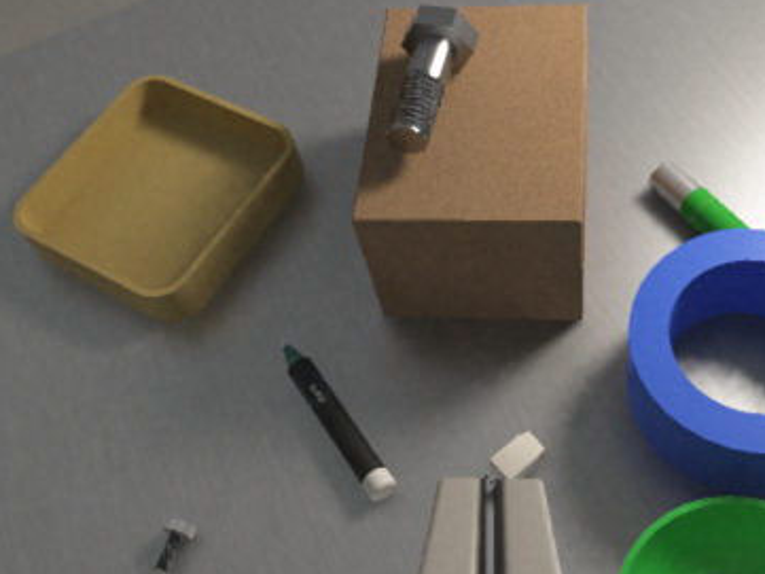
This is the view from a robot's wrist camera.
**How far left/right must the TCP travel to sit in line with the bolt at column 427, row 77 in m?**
0.030 m left.

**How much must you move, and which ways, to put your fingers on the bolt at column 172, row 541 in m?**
0.143 m left, then 0.186 m down, then 0.269 m forward.

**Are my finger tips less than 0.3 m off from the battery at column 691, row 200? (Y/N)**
N.

